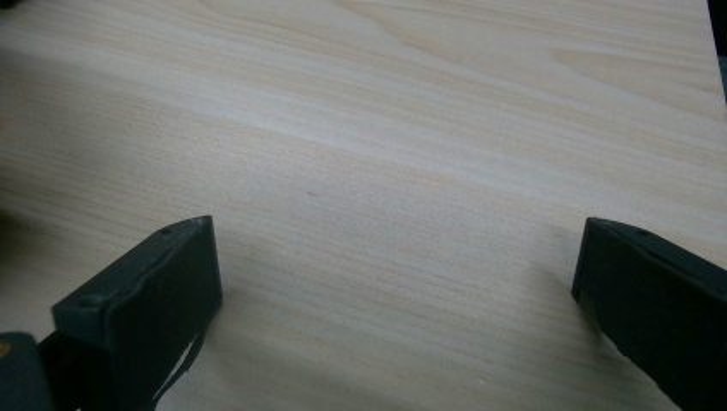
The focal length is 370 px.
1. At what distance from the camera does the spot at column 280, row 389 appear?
3.5in.
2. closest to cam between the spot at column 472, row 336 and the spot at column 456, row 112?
The spot at column 472, row 336.
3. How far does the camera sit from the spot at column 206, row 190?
4.5in.
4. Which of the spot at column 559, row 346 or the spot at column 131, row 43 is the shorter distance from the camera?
The spot at column 559, row 346.
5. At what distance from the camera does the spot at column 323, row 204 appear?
4.4in.
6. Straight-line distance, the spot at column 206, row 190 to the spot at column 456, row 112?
3.4in.
